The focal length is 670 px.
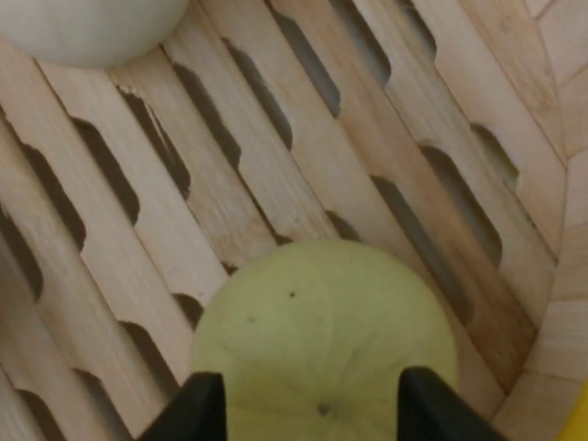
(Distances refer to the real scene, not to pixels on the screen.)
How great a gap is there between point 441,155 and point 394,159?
0.012 meters

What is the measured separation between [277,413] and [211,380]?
0.055 feet

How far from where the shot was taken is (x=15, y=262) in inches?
6.30

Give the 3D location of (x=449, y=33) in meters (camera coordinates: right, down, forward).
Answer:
(0.038, -0.046, 0.168)

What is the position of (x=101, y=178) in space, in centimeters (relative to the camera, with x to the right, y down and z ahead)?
(-4.7, -1.0, 16.4)

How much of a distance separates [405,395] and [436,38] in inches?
3.82

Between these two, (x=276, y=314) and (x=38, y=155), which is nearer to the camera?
(x=276, y=314)

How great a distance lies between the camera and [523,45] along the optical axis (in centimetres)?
16.9

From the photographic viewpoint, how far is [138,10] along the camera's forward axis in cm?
14.8

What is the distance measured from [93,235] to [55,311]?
0.020m

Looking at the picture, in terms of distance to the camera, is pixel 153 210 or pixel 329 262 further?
pixel 153 210

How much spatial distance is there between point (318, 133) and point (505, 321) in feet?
0.210

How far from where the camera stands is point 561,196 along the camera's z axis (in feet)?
0.536

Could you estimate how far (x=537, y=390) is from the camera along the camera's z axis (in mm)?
146

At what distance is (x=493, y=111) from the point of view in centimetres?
16.5

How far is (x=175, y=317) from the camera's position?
0.159 metres

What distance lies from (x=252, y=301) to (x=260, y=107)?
61 millimetres

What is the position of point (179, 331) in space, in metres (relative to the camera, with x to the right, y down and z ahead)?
(-0.027, 0.026, 0.158)

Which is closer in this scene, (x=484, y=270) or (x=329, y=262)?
(x=329, y=262)

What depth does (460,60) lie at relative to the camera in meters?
0.167

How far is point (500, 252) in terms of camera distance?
0.164 metres
